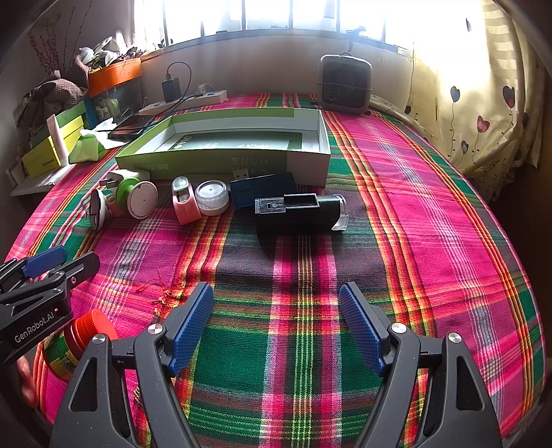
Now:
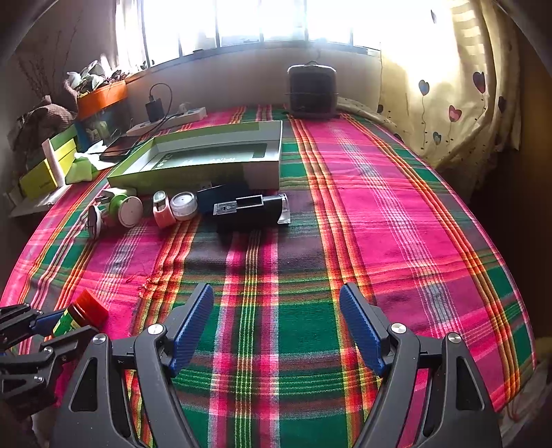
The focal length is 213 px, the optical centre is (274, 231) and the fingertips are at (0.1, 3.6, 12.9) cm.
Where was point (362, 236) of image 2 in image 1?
[419, 251]
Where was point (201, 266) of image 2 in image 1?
[239, 280]
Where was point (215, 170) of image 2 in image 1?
[247, 157]
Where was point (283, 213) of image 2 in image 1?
[340, 219]
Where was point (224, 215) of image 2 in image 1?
[269, 214]
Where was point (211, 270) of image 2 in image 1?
[252, 285]
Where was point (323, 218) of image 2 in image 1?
[378, 226]
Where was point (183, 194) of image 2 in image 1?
[211, 183]
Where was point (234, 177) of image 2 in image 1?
[273, 168]
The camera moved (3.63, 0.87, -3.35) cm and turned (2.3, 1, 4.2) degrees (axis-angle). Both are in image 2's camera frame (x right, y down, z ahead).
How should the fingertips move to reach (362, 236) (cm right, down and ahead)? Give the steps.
Same point in image 1: (419, 251)
Lens distortion: too large to triangulate
Depth: about 17.4 cm
Right of the camera: about 7.7 cm
Down from the camera: about 0.5 cm
From the fingertips = (right, down, depth) - fingertips = (7.7, 0.5, 17.4) - (0.1, 3.6, 12.9) = (7.6, -3.1, 4.5) cm
Between the fingers? no
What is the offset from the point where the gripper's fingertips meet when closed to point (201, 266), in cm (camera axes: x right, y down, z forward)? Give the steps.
Same point in image 1: (239, 280)
Lens distortion: too large to triangulate
Depth: about 15.9 cm
Right of the camera: about -5.7 cm
Down from the camera: about 2.8 cm
From the fingertips = (right, down, depth) - fingertips = (-5.7, 2.8, 15.9) - (0.1, 3.6, 12.9) = (-5.8, -0.8, 3.0) cm
Between the fingers? no
